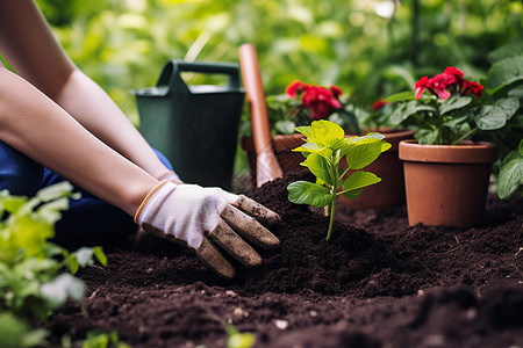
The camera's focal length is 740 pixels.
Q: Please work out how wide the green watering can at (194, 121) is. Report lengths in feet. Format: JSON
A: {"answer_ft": 0.8}
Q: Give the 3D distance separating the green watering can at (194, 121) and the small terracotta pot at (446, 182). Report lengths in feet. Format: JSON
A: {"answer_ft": 1.6}
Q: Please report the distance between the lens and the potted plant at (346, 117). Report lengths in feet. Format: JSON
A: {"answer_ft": 4.2}
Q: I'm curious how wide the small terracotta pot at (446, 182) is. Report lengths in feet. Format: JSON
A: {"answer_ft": 0.4}
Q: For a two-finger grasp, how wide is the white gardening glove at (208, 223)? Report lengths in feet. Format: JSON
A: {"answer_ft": 0.3}
